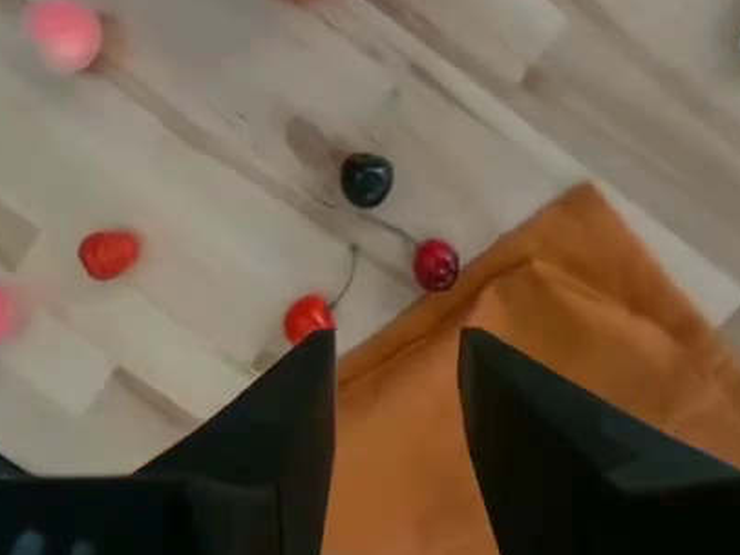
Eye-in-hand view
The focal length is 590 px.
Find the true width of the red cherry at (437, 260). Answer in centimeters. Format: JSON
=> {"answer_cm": 2.0}
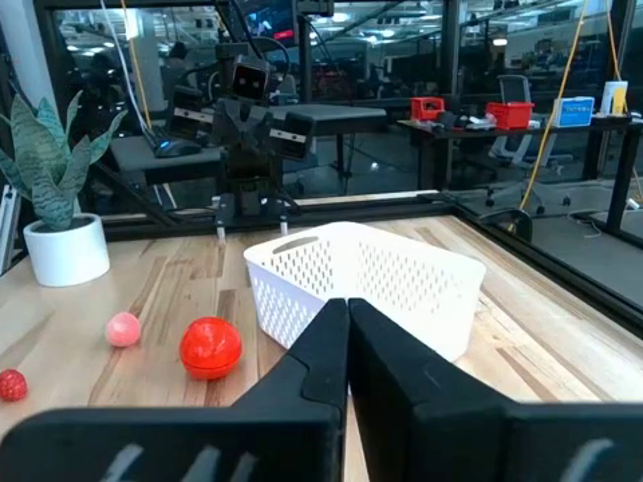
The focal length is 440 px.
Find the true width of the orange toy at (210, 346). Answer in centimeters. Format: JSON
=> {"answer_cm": 5.2}
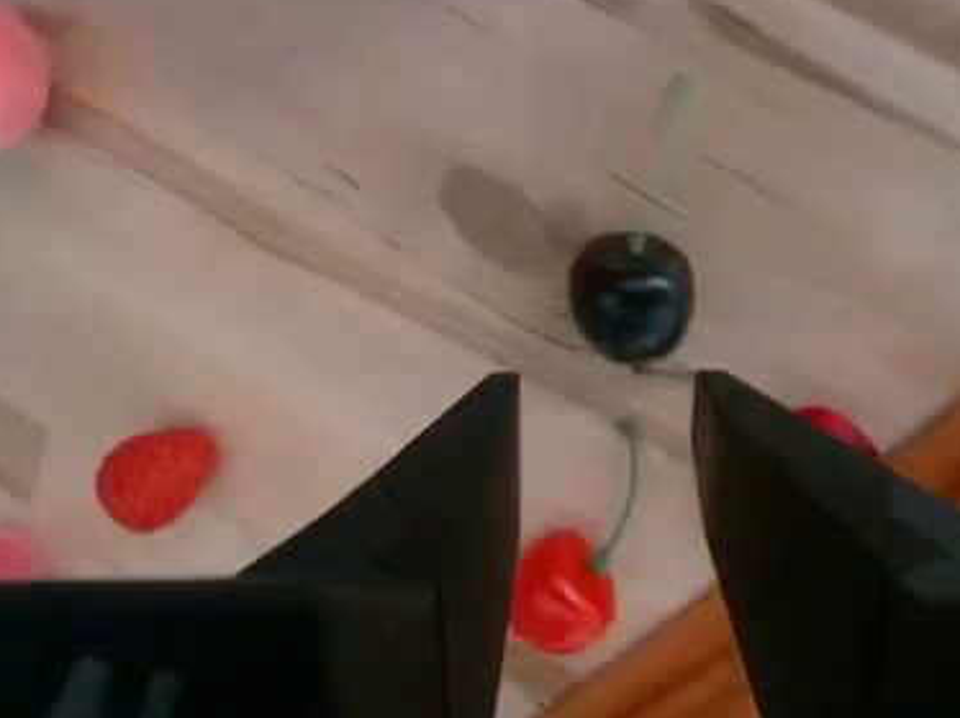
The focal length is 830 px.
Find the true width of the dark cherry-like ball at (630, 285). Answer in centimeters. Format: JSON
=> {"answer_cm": 2.3}
